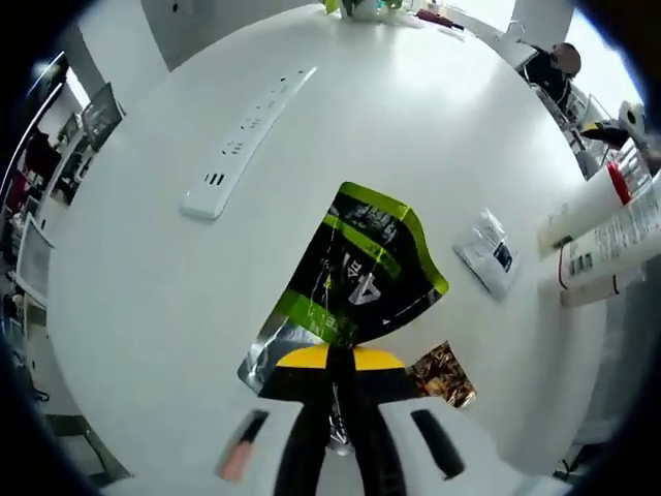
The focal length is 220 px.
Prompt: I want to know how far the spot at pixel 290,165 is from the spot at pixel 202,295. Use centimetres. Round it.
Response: 14 centimetres

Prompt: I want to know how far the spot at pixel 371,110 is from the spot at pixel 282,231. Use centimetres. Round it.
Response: 17 centimetres

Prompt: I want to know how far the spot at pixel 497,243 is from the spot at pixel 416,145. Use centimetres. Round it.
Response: 12 centimetres

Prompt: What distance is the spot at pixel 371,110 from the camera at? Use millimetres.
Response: 212 millimetres

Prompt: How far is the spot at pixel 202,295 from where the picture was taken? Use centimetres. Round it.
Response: 15 centimetres

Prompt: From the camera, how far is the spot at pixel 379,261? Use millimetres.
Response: 98 millimetres

